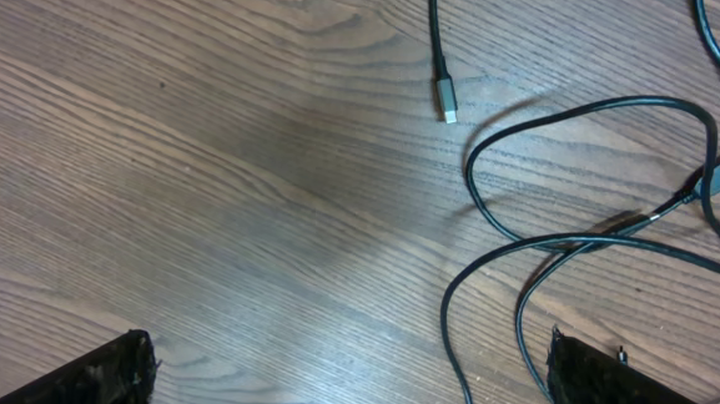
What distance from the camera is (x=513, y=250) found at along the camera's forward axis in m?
0.29

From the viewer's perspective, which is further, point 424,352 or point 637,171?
point 424,352

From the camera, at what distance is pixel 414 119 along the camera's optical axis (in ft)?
0.92

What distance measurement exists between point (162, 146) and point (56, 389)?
0.26 meters

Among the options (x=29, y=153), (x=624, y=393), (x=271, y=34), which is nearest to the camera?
(x=624, y=393)

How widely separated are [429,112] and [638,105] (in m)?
0.14

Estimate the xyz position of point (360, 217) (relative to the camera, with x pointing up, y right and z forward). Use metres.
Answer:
(-0.011, 0.000, 0.295)

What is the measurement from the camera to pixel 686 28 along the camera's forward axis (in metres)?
0.26

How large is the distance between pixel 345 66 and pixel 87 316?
0.935 ft

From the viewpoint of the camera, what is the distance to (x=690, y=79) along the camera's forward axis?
10.41 inches

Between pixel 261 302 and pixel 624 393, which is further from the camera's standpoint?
pixel 261 302

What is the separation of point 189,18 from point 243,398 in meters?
0.29

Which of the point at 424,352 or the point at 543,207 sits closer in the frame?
the point at 543,207

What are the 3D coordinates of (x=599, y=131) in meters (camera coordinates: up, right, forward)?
(0.047, 0.161, 0.274)

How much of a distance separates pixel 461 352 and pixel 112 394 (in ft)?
0.91

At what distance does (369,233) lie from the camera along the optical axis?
0.973 feet

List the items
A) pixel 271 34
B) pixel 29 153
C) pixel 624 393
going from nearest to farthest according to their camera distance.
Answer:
pixel 624 393 → pixel 271 34 → pixel 29 153

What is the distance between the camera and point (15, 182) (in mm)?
306

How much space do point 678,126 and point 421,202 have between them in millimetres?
177

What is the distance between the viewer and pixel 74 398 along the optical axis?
0.07 metres

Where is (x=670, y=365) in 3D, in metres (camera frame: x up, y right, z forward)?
(-0.124, 0.235, 0.303)

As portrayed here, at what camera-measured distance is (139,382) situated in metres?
0.09

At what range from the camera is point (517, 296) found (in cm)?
29.9
